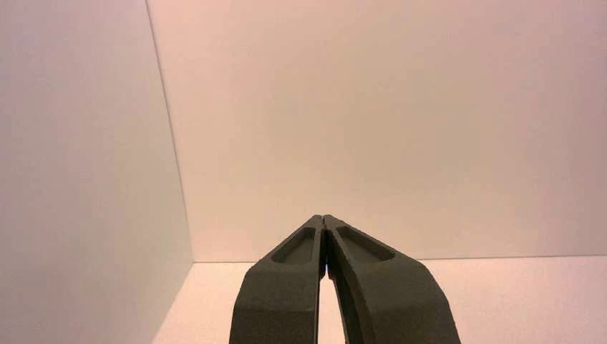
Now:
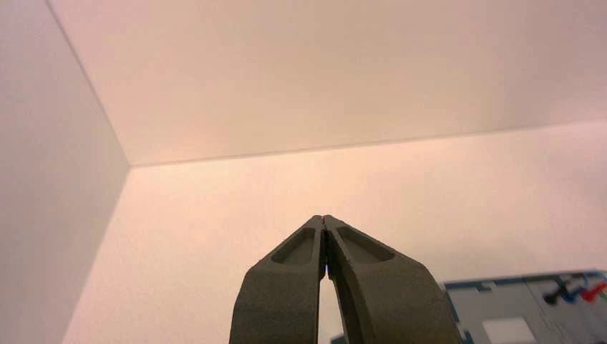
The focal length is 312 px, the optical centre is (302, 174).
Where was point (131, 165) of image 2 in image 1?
[195, 262]
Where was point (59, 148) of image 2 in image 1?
[148, 241]
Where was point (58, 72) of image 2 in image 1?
[163, 180]
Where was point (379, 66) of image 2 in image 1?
[427, 190]
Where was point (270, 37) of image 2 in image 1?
[332, 163]
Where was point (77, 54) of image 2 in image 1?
[179, 168]
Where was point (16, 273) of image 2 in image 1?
out of view
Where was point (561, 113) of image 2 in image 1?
out of view
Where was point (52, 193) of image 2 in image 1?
[134, 280]
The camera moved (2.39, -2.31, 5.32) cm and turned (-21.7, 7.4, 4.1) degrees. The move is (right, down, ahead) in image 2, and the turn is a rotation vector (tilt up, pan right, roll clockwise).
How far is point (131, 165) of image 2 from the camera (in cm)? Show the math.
Same point in image 1: (195, 262)
Lens distortion: small
Corrected for the turn = (195, 262) rotated by (21.7, -7.4, -4.1) degrees = (155, 152)
Disparity in x = 155 - 131 = 24 px
Pixels from centre = 155 - 302 = -147 px
Depth = (focal length · move right - pixels from centre · move ahead) / disparity = (312 · 2.39 - (-147) · 5.32) / 24 = (745.68 - (-782.04)) / 24 = 1527.72 / 24 = 63.7 cm
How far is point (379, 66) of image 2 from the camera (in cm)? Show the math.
Same point in image 1: (427, 190)
Lens distortion: small
Corrected for the turn = (427, 190) rotated by (21.7, -7.4, -4.1) degrees = (384, 62)
Disparity in x = 384 - 379 = 5 px, too small to triangulate
Depth ≈ 55.7 cm
